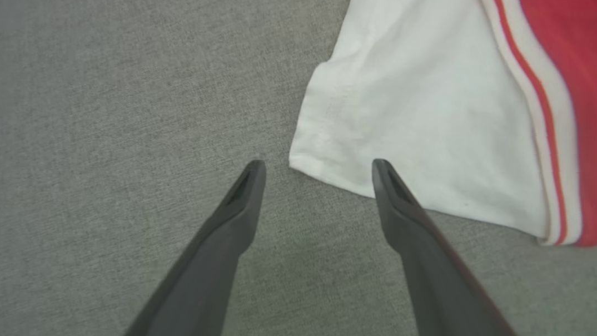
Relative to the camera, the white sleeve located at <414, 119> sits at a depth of thirteen centimetres.
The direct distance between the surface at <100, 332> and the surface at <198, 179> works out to nine centimetres.
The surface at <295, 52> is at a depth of fourteen centimetres.
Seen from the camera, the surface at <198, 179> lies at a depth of fourteen centimetres.
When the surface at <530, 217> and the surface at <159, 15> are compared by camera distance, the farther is the surface at <159, 15>.
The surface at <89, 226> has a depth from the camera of fourteen centimetres.
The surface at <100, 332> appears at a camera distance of fourteen centimetres.
